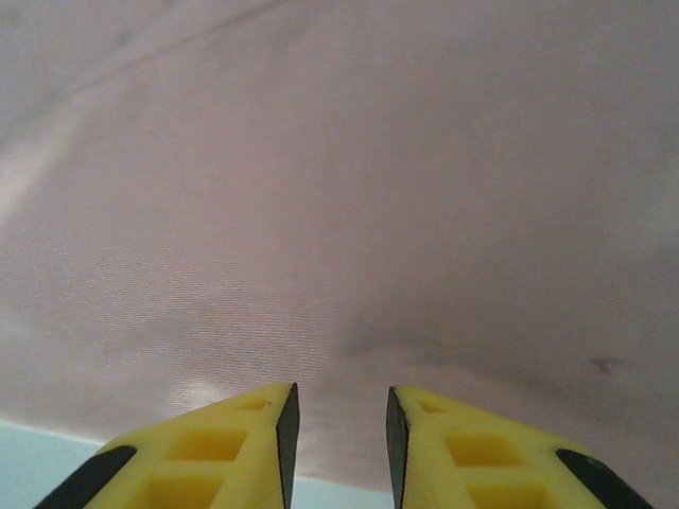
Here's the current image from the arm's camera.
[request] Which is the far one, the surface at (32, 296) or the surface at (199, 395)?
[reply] the surface at (32, 296)
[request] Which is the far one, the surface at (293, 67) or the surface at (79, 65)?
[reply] the surface at (79, 65)
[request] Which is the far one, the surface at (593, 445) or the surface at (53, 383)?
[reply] the surface at (53, 383)
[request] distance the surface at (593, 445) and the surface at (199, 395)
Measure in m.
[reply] 0.121 m
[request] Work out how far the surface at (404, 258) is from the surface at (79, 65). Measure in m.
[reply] 0.125 m
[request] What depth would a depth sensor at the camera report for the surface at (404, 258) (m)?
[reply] 0.105 m
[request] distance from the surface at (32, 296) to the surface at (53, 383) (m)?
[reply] 0.041 m
